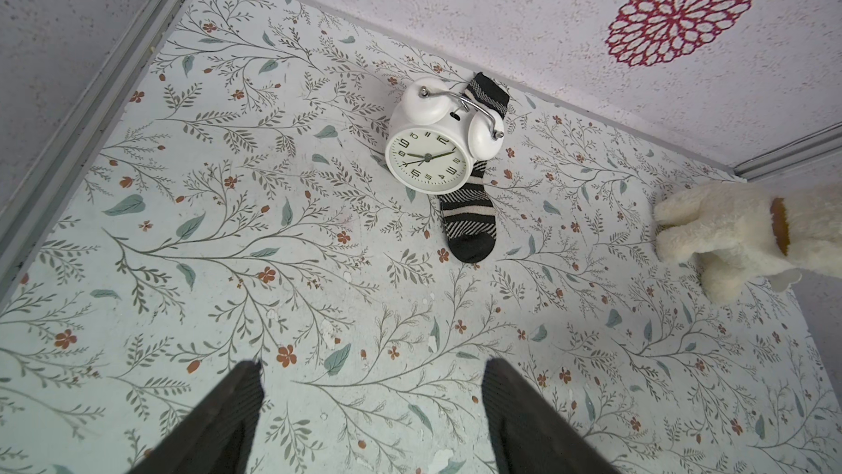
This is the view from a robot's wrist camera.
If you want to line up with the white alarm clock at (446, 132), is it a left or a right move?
right
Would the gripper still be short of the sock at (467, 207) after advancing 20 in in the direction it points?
no
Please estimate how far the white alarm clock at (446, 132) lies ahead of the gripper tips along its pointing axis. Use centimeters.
24.2
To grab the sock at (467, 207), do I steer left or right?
right
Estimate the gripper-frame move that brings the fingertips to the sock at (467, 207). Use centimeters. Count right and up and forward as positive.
11.6, -10.5, 30.0
